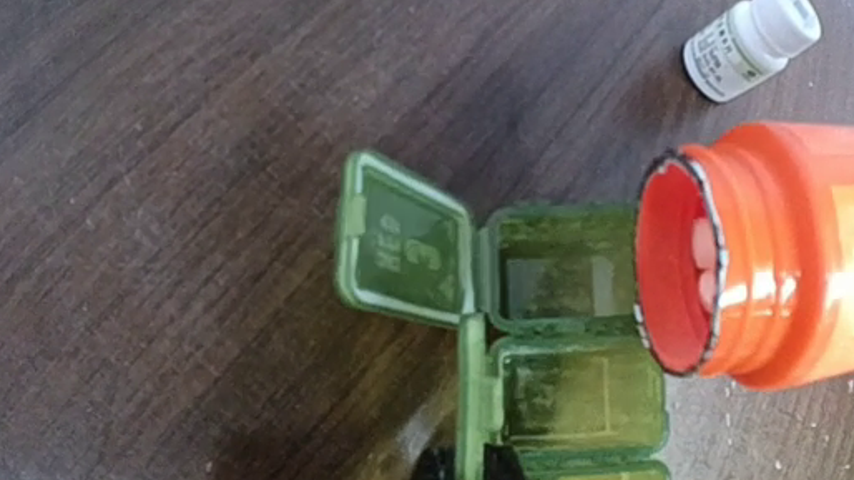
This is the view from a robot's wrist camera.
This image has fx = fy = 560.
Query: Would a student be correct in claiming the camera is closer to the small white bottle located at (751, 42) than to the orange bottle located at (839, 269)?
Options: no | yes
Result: no
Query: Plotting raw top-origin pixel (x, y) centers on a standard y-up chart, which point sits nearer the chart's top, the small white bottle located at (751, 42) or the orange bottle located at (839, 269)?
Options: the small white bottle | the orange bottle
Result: the orange bottle
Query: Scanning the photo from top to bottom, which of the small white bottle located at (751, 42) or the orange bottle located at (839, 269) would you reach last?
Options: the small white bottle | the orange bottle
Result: the orange bottle
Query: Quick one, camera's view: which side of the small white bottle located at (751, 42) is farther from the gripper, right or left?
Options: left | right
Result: right
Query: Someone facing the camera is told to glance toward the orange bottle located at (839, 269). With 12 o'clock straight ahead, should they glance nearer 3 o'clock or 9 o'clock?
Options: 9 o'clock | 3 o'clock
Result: 9 o'clock
